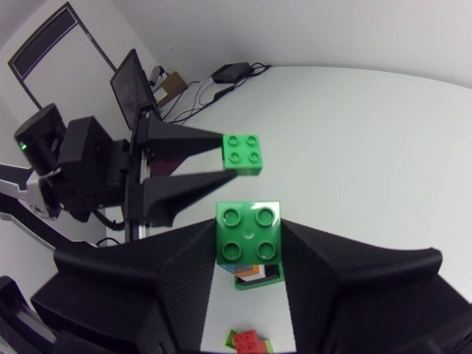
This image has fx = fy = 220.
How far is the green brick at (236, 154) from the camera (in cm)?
18.1
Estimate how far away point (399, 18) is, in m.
0.384
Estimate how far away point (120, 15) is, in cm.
184.8
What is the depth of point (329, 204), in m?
0.367
